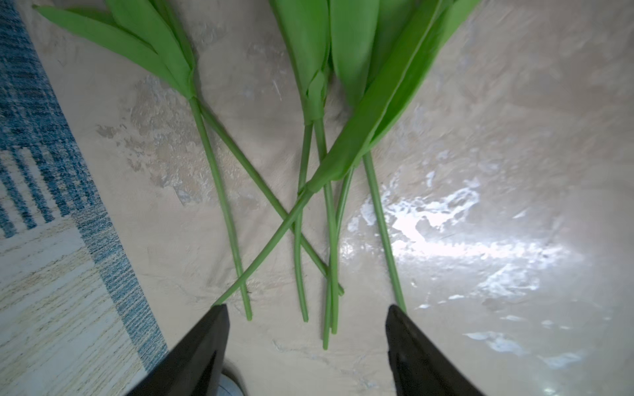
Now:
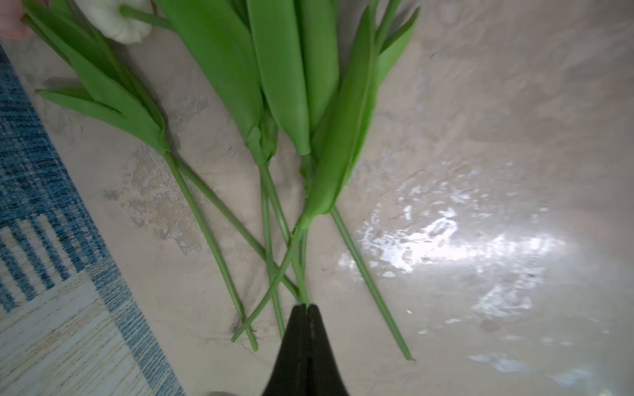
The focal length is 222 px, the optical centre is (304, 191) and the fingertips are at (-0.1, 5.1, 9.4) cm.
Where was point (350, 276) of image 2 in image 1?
[358, 242]
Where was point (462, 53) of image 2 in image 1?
[522, 0]
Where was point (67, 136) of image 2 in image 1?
[59, 57]
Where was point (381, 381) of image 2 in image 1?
[374, 352]
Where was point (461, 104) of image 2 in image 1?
[509, 61]
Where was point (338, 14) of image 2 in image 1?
out of view
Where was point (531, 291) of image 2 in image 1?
[541, 273]
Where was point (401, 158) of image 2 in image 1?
[432, 117]
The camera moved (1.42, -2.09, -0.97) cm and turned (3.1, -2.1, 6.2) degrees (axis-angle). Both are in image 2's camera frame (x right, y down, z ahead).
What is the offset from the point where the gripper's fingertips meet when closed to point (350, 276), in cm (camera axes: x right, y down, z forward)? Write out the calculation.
In image 1: (358, 242)
Lens distortion: small, but non-square pixels can throw off triangulation
Estimated depth ≈ 16.5 cm
Right of the camera ≈ 3.4 cm
Down from the camera ≈ 5.9 cm
Offset = (right, down, depth) − fingertips = (3.4, 5.9, 16.5) − (-0.1, 5.1, 9.4) = (3.5, 0.8, 7.1) cm
Would the fingertips close on that exact spot? no
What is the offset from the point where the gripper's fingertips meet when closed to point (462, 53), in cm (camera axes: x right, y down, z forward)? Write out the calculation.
In image 1: (522, 0)
Lens distortion: small
Corrected for the turn = (522, 0) rotated by (-3.1, 2.1, -6.2) degrees = (506, -8)
Disparity in y = -8 − 53 = -61 px
Pixels from centre = -8 − 191 = -199 px
Depth = (focal length × move down − pixels from centre × move ahead) ÷ disparity = (222 × (-2.09) − (-199) × (-0.97)) ÷ (-61) = (-463.98 − 193.03) ÷ (-61) = -657.01 ÷ (-61) = 10.8 cm
Right of the camera ≈ 7.7 cm
Down from the camera ≈ -6.3 cm
Offset = (right, down, depth) − fingertips = (7.7, -6.3, 10.8) − (-0.1, 5.1, 9.4) = (7.8, -11.4, 1.4) cm
Would the fingertips close on that exact spot? no
